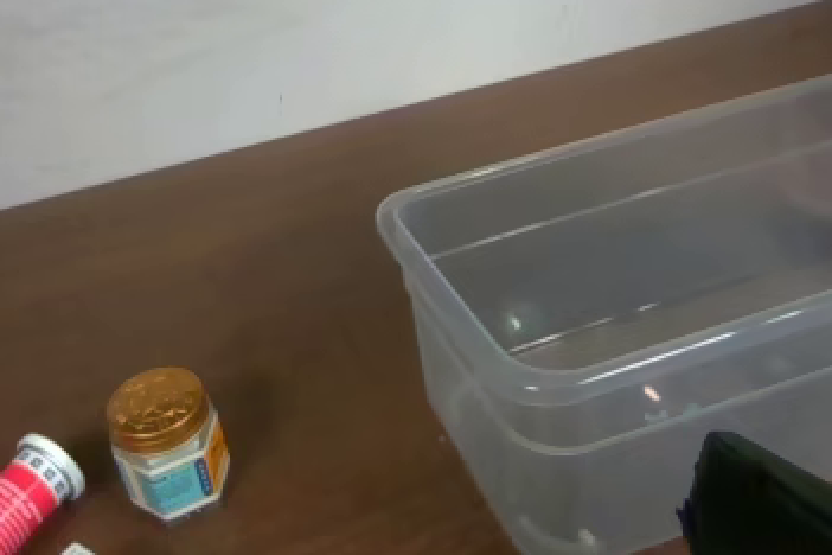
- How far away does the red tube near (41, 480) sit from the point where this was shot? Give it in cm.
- about 30.8 centimetres
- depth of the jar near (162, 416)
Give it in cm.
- about 29.6 centimetres
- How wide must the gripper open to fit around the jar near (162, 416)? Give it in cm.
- about 4.1 centimetres
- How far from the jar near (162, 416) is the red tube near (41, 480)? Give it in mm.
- about 61 millimetres
